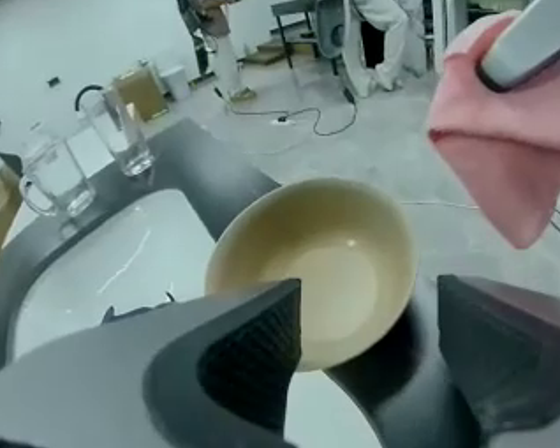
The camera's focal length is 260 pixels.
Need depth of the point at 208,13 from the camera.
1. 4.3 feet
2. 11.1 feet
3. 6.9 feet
3
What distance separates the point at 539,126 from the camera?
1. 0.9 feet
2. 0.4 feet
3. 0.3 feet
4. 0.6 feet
3
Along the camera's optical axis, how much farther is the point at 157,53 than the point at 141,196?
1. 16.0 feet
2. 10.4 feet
2
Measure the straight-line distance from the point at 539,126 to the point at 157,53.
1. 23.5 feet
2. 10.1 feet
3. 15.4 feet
3
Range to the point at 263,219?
0.6 feet
